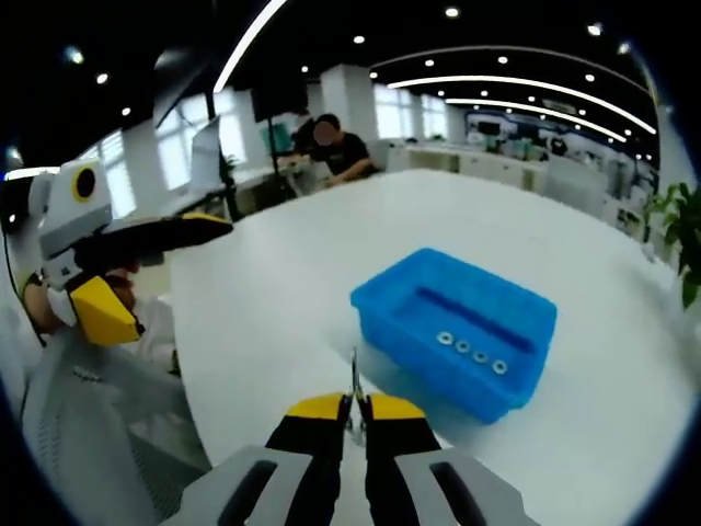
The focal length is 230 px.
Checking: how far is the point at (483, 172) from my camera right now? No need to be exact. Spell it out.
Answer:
Two hundred three centimetres.
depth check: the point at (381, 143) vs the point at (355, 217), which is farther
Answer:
The point at (381, 143).
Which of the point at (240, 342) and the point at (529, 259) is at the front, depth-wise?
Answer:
The point at (240, 342).
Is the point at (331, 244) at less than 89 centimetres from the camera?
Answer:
Yes.
